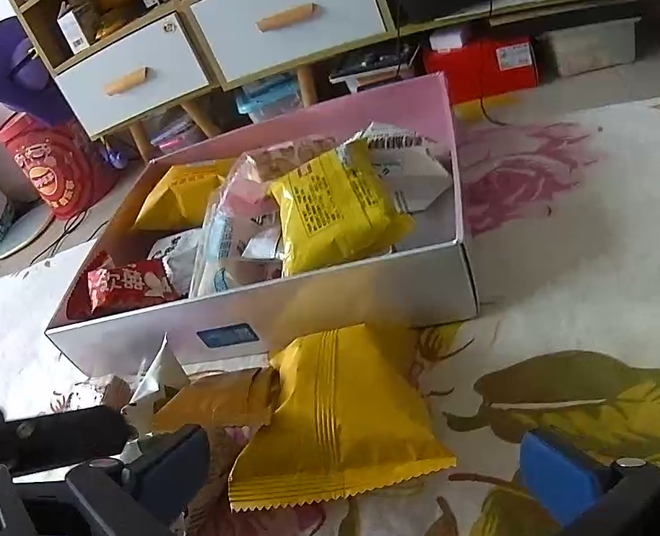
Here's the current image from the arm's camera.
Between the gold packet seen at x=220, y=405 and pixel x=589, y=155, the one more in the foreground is the gold packet seen at x=220, y=405.
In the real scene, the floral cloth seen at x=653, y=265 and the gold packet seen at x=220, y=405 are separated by 20.6 cm, point to point.
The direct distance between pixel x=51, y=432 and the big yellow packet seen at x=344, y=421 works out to 9.3 cm.
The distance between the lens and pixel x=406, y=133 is 30.6 cm.
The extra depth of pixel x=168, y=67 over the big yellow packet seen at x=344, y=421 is 92.7 cm.
